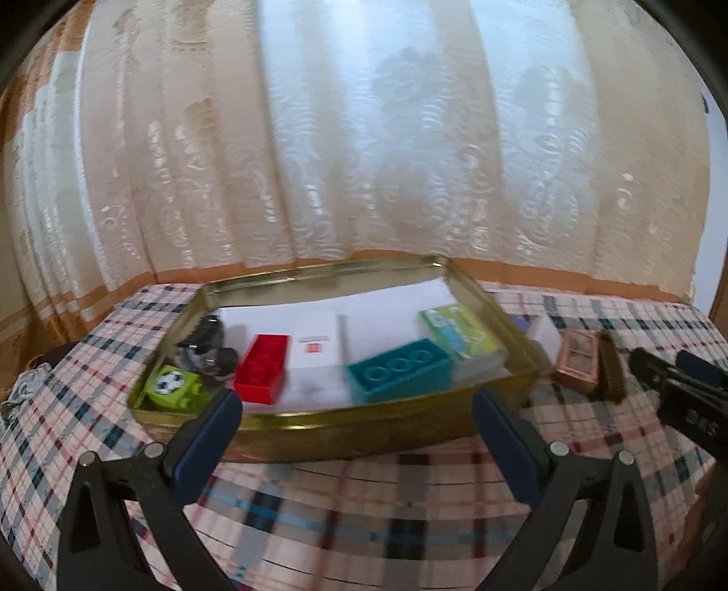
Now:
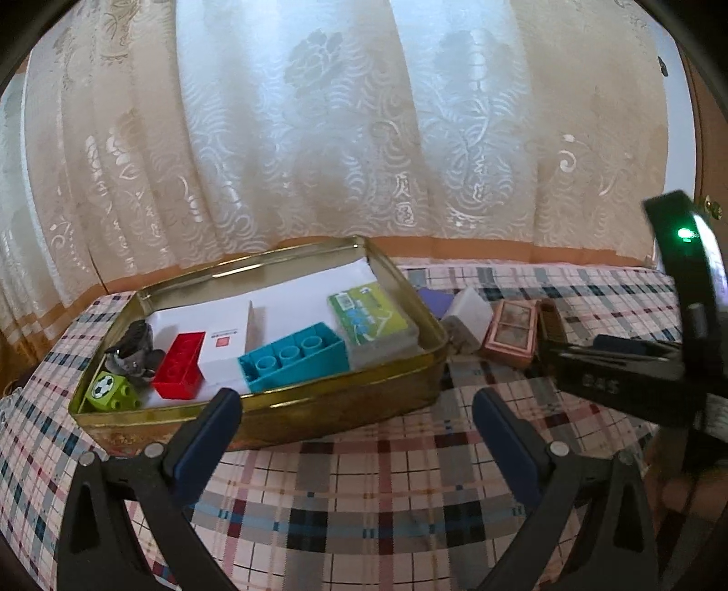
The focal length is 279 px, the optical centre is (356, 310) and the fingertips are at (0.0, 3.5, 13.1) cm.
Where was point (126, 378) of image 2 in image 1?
[198, 375]
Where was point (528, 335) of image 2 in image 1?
[593, 362]
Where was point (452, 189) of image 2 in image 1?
[526, 218]
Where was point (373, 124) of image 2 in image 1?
[462, 148]
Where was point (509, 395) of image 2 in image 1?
[575, 415]
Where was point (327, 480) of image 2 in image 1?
[426, 490]
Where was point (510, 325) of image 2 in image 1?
[577, 352]
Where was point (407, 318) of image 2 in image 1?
[496, 339]
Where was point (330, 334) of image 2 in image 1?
[439, 350]
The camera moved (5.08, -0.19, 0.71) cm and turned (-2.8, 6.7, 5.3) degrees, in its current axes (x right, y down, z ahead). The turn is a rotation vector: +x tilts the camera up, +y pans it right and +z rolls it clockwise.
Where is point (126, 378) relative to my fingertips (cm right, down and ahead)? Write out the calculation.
Match in image 1: (198, 375)
Lens distortion: too large to triangulate
Depth by eye: about 16.7 cm
Right of the camera: about -19.0 cm
Down from the camera: about 5.6 cm
Offset = (right, down, depth) - fingertips = (-19.0, 5.6, 16.7) - (0.0, 3.5, 13.1) = (-19.0, 2.1, 3.6) cm
Between the fingers? no
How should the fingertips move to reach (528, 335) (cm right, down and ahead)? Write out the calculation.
Match in image 1: (593, 362)
Lens distortion: too large to triangulate
Depth by eye: about 20.0 cm
Right of the camera: about 14.4 cm
Down from the camera: about 2.0 cm
Offset = (right, down, depth) - fingertips = (14.4, 2.0, 20.0) - (0.0, 3.5, 13.1) = (14.4, -1.5, 6.9) cm
Between the fingers? no
